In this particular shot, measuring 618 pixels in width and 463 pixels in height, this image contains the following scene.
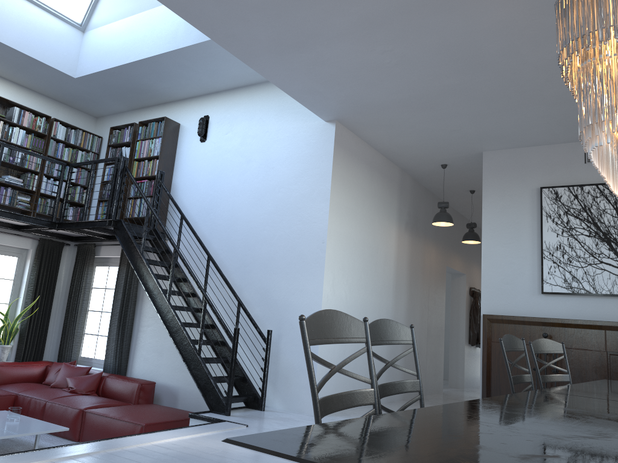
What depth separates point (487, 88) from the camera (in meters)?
5.21

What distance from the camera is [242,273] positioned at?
6534 mm

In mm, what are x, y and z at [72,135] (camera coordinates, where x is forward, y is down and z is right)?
(8230, -1142, -3636)

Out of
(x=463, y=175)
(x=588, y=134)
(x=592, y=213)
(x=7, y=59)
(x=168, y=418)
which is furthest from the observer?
(x=463, y=175)

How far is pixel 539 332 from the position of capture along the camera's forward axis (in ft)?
20.0

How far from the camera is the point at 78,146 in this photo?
8.27 m

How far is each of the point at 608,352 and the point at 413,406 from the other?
248 centimetres

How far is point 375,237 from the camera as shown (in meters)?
7.11

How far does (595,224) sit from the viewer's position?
6.04 metres

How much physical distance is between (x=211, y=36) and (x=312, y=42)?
34.9 inches

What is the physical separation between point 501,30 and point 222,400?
4160 mm

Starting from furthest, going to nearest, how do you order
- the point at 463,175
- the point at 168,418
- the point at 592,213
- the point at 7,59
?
the point at 463,175
the point at 7,59
the point at 592,213
the point at 168,418

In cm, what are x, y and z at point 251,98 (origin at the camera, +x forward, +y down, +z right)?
(712, -149, -76)

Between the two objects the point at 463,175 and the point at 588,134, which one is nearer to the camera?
the point at 588,134

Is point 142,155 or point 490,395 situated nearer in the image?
point 490,395

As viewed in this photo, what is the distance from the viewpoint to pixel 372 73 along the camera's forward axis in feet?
16.7

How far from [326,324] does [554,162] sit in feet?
18.8

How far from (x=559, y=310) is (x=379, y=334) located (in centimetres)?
478

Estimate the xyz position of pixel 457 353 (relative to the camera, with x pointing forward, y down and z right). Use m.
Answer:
(10.36, 2.78, 2.87)

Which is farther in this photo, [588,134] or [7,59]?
[7,59]

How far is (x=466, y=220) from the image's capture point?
35.4ft

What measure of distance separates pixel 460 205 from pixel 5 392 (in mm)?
7632

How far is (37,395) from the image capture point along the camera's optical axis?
21.1 ft
